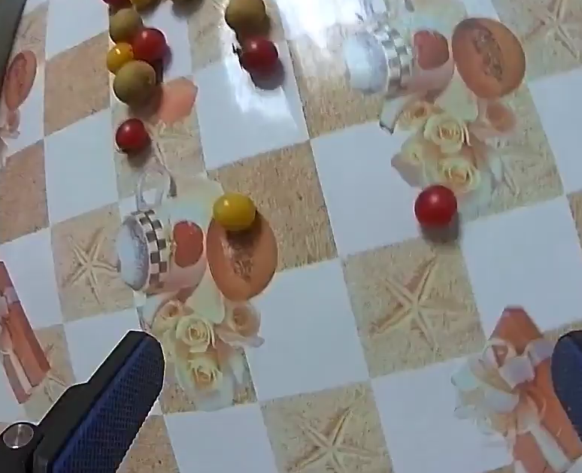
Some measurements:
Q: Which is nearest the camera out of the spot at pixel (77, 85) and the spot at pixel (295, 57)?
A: That's the spot at pixel (295, 57).
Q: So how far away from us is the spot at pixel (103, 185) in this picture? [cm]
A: Its depth is about 28.4 cm.
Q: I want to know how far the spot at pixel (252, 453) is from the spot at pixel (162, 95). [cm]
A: 22.3 cm
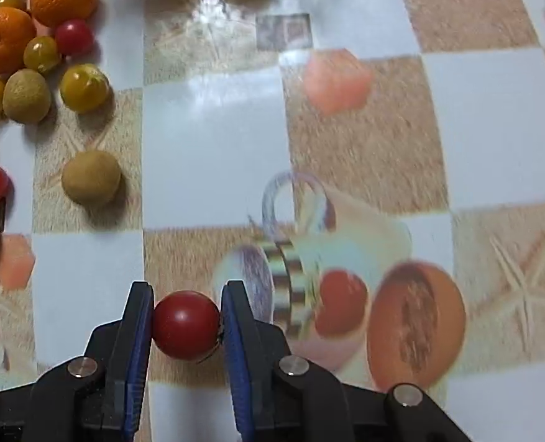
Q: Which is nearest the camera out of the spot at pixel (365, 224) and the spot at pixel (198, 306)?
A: That's the spot at pixel (198, 306).
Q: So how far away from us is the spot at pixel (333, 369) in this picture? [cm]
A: Its depth is about 14.2 cm.
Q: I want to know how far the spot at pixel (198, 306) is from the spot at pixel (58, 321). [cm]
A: 8.7 cm
